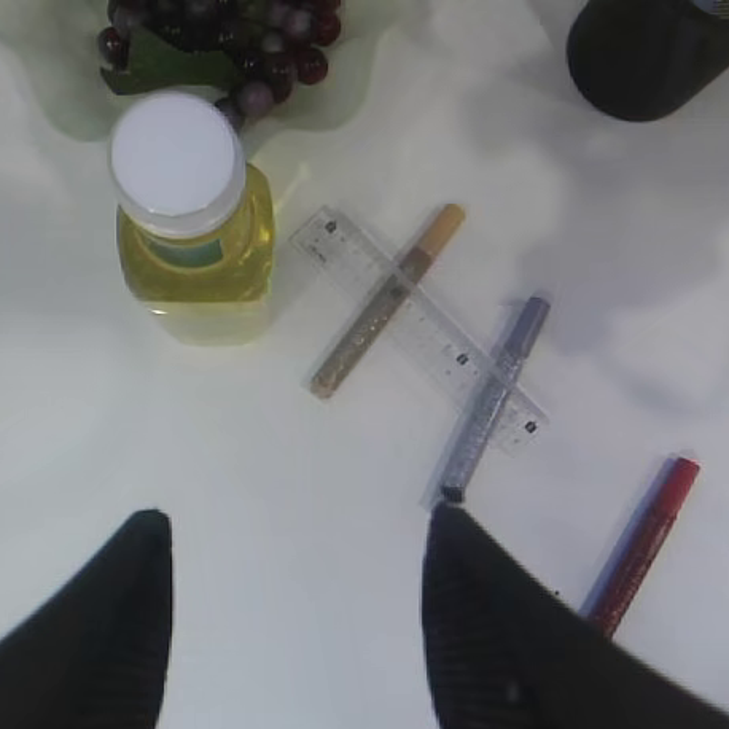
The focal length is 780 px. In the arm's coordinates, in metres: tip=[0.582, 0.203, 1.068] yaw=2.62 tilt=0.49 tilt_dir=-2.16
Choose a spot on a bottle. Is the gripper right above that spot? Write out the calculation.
Bottle: pixel (194, 206)
Going straight down, the gripper lands at: (274, 481)
Gap right in the picture ≈ -0.026 m
Gap up in the picture ≈ 0.088 m
Picture right, in the arm's axes = (cos(yaw), sin(yaw)) = (cos(2.62), sin(2.62)) = (-0.867, 0.498)
Picture up, in the arm's axes = (-sin(yaw), cos(yaw)) = (-0.498, -0.867)
Move = gap right × picture right + gap up × picture up = -0.026 × (-0.867, 0.498) + 0.088 × (-0.498, -0.867) = (-0.021, -0.089) m
New position = tip + move = (0.582, 0.203) + (-0.021, -0.089) = (0.561, 0.114) m
Length of the move = √((-0.021)² + (-0.089)²) = 0.091 m
Lined up (within 0.02 m)? 0.091 ≥ 0.02, so no
